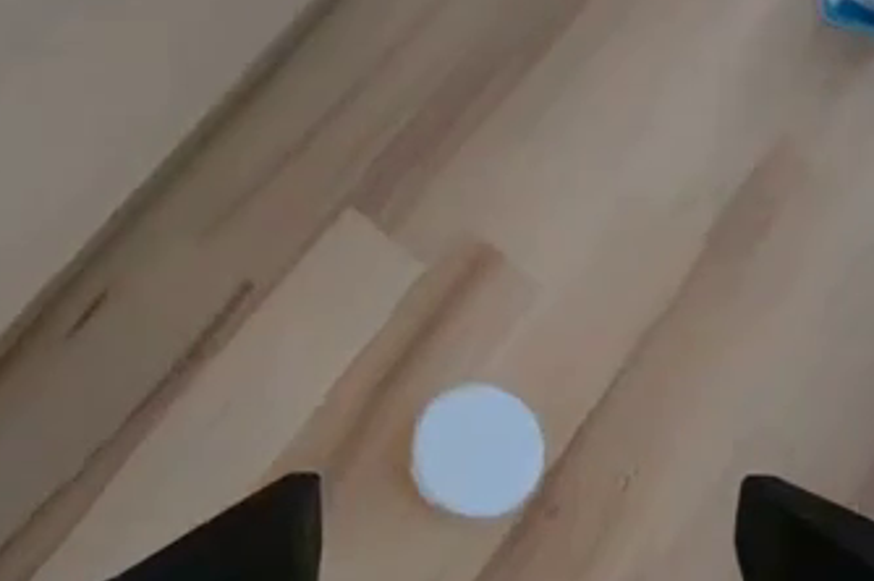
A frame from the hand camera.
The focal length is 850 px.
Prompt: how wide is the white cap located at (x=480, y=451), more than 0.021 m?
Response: Yep

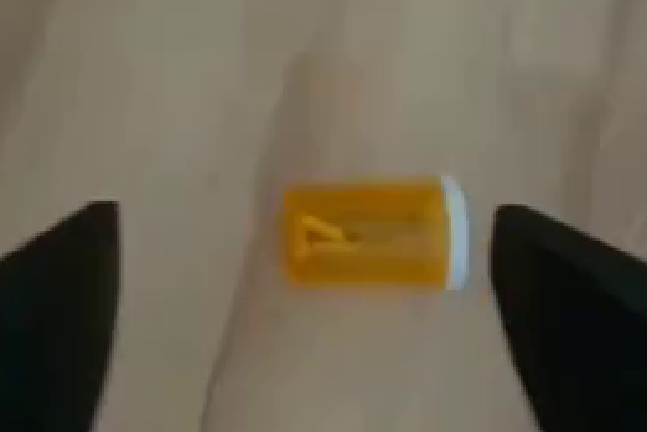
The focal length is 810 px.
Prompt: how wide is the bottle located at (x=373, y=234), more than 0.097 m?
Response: Nope

